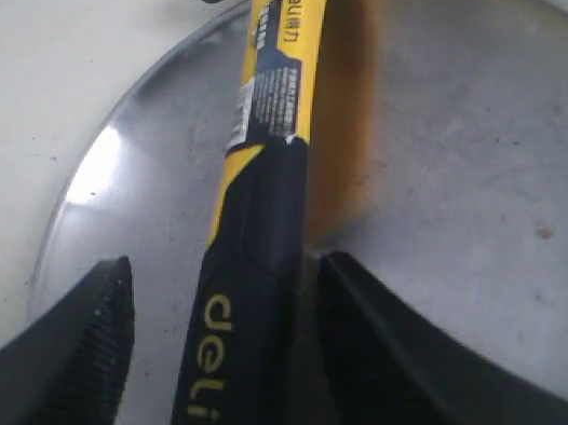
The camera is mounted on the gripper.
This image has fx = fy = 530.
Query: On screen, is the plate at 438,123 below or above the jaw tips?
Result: above
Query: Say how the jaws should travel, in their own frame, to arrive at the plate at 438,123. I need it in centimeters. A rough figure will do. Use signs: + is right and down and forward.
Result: (6, -2, 5)
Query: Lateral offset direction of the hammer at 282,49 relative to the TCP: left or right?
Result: right
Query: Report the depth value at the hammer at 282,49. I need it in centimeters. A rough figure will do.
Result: 15
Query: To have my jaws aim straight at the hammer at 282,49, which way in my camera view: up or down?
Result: up
